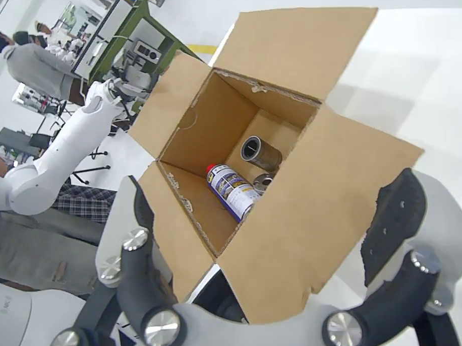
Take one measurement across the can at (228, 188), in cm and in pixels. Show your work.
Real size ≈ 6.1 cm
Edges: (220, 200), (239, 175)
Size in pixels = √((239 − 220)² + (200 − 175)²) = 31 px
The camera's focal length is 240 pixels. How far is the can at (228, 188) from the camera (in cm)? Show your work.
Depth = focal length × real size / size in pixels = 240 × 6.1 / 31 = 47.2 cm
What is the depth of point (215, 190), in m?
0.497
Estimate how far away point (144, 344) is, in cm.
5.4
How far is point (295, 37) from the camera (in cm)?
33.4
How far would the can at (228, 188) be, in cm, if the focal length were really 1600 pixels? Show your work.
Depth = focal length × real size / size in pixels = 1600 × 6.1 / 31 = 314.8 cm
